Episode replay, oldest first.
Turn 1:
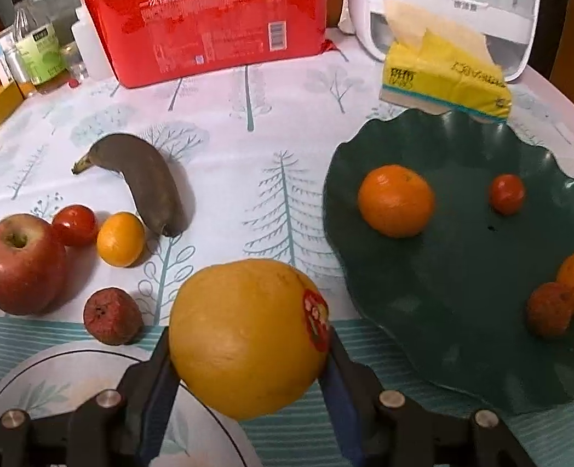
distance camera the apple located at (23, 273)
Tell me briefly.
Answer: The apple located at (23, 273) sits 5.7 inches from the camera.
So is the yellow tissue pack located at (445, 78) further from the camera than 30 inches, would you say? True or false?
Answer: false
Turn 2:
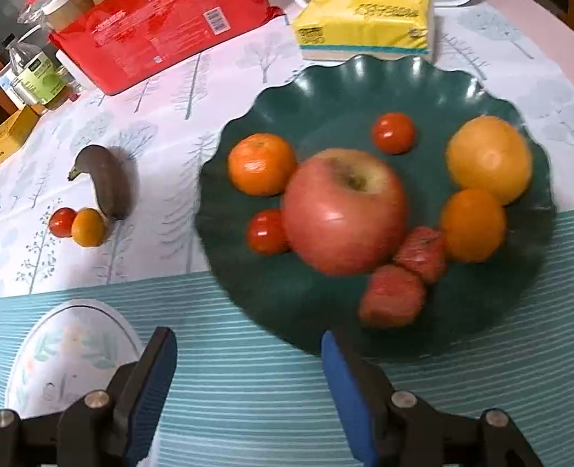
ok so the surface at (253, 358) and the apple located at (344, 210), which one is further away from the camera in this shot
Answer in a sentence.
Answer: Comparing the surface at (253, 358) with the apple located at (344, 210), the object at greater depth is the surface at (253, 358).
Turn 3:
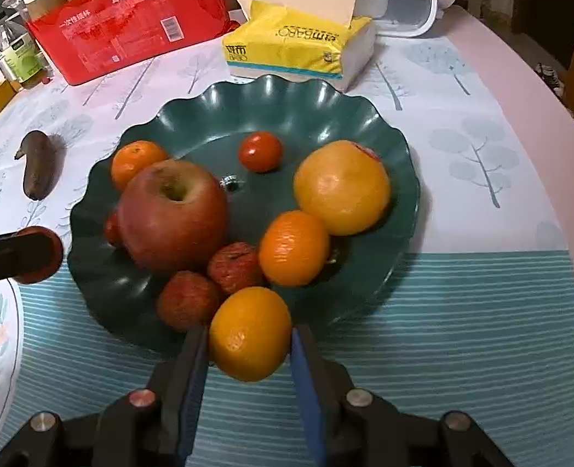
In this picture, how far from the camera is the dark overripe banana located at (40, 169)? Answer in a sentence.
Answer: In this image, the depth of the dark overripe banana located at (40, 169) is roughly 10.6 inches.
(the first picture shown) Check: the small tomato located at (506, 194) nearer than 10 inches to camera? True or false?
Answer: true
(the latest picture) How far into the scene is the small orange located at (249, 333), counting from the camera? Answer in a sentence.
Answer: The distance between the lens and the small orange located at (249, 333) is 4.3 inches.
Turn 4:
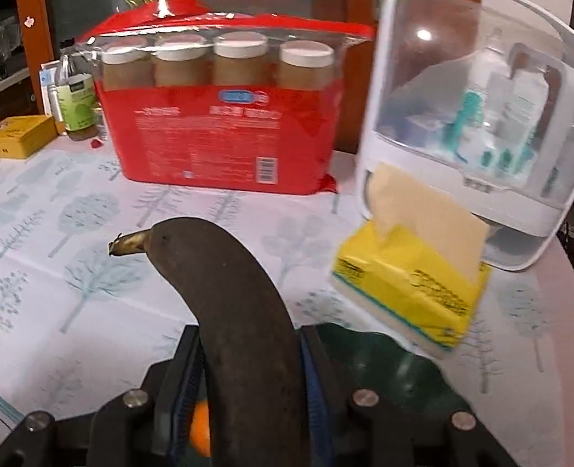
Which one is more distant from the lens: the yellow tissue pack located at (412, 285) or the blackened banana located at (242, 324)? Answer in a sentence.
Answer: Seen from the camera, of the yellow tissue pack located at (412, 285) and the blackened banana located at (242, 324) the further one is the yellow tissue pack.
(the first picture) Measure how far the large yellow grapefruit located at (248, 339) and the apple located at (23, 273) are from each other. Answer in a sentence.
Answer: The actual distance between the large yellow grapefruit located at (248, 339) and the apple located at (23, 273) is close to 6.0 inches.
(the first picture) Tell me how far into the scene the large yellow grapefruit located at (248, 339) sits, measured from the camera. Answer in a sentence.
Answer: By my estimate, the large yellow grapefruit located at (248, 339) is 3.3 inches from the camera.
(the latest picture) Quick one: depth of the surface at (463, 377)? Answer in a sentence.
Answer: The distance between the lens and the surface at (463, 377) is 9.6 inches.
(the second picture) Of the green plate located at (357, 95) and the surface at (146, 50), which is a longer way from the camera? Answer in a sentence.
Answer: Comparing how far the green plate located at (357, 95) and the surface at (146, 50) are from the camera, the farther is the surface at (146, 50).
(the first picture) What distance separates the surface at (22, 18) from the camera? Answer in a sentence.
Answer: Looking through the camera, the surface at (22, 18) is about 12.8 inches away.
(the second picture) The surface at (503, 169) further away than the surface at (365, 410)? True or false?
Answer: true
